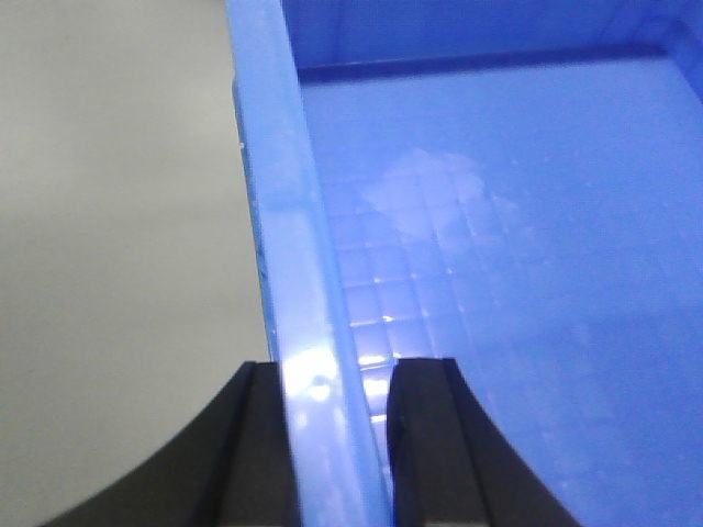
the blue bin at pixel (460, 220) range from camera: 0.305 meters
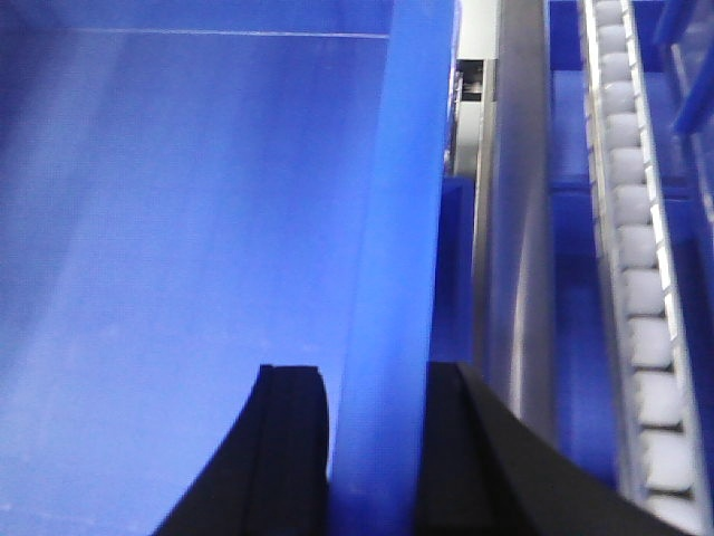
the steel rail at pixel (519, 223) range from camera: 0.360 meters
